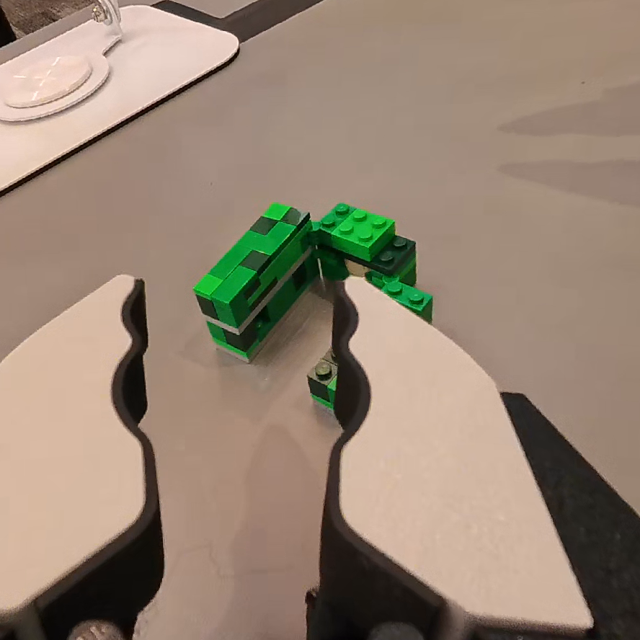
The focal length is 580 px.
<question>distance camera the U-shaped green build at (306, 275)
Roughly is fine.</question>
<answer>22cm</answer>
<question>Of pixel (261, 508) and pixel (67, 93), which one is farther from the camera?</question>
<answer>Pixel (67, 93)</answer>
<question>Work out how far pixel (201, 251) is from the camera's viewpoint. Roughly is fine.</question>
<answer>25cm</answer>
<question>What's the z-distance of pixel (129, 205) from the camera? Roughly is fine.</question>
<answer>28cm</answer>
